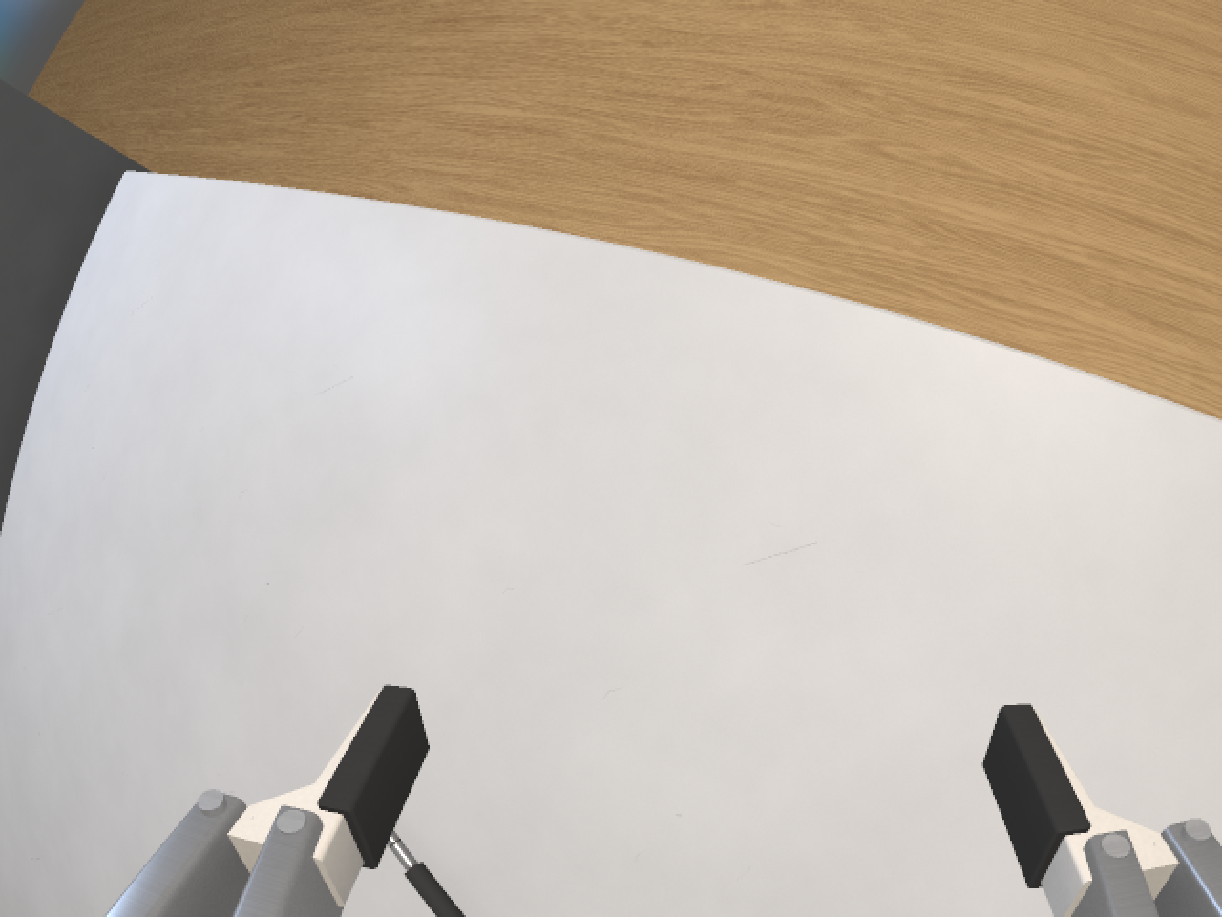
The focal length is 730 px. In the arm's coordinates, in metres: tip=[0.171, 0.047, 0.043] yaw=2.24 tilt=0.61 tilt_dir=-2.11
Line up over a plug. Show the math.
Plug: pixel (424, 881)
Going straight down, the gripper lands at: (801, 669)
Gap right in the picture ≈ -0.149 m
Gap up in the picture ≈ -0.103 m
Picture right, in the arm's axes = (cos(yaw), sin(yaw)) = (cos(2.24), sin(2.24)) = (-0.620, 0.784)
Picture up, in the arm's axes = (-sin(yaw), cos(yaw)) = (-0.784, -0.620)
Move = gap right × picture right + gap up × picture up = -0.149 × (-0.620, 0.784) + (-0.103) × (-0.784, -0.620) = (0.173, -0.053) m
Target = tip + move = (0.171, 0.047) + (0.173, -0.053) = (0.344, -0.006) m
Distance to move = √(0.173² + (-0.053)²) = 0.181 m
Lined up already (within 0.02 m)? 0.181 ≥ 0.02, so no
